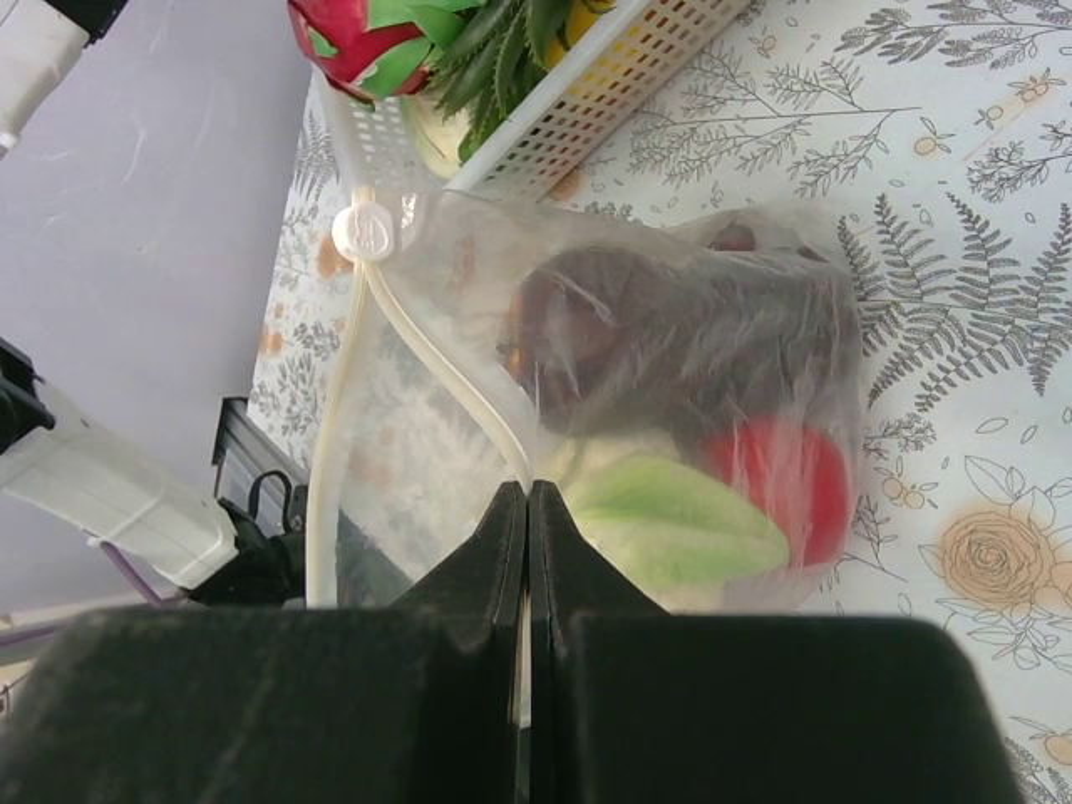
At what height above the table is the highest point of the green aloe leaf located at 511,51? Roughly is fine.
About 5 inches
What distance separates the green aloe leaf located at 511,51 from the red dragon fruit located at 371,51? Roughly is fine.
About 4 inches
